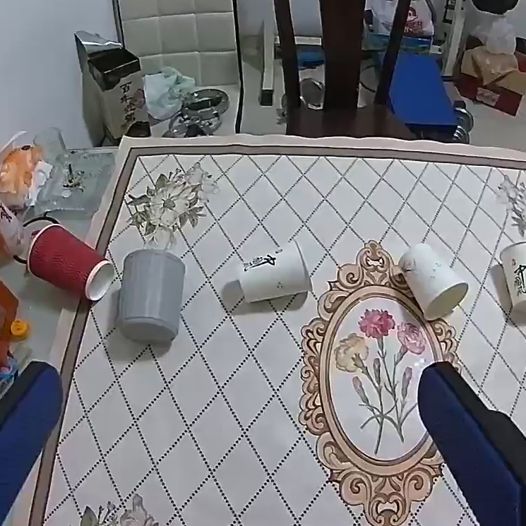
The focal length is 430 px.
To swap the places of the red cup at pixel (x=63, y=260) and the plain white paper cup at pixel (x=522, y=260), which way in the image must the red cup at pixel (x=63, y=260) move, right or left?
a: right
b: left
a
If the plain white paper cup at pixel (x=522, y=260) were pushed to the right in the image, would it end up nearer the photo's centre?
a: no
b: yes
a
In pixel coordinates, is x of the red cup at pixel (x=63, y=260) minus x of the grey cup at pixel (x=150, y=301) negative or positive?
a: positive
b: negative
b
